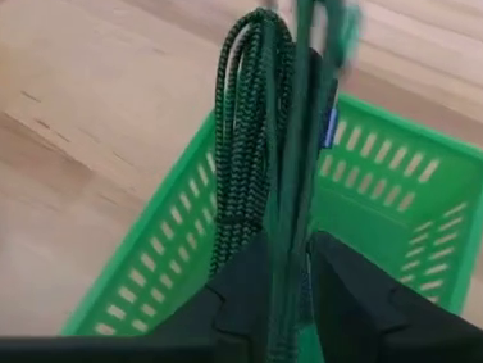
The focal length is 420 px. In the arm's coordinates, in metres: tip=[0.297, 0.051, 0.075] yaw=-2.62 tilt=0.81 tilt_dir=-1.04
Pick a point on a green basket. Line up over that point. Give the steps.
Green basket: at (405, 184)
Going straight down, the gripper lands at: (276, 306)
Error right in the image: about 0.060 m
Error up in the image: about 0.051 m
Image right, in the arm's axes = (cos(yaw), sin(yaw)) = (cos(-2.62), sin(-2.62)) = (-0.867, -0.498)
Image up, in the arm's axes = (-sin(yaw), cos(yaw)) = (0.498, -0.867)
Move = error right * image right + error up * image up = 0.060 * (-0.867, -0.498) + 0.051 * (0.498, -0.867) = (-0.027, -0.074) m
Target = tip + move = (0.297, 0.051) + (-0.027, -0.074) = (0.270, -0.023) m
Length of the move = sqrt((-0.027)^2 + (-0.074)^2) = 0.079 m
Already lined up (within 0.02 m)? 0.079 >= 0.02, so no
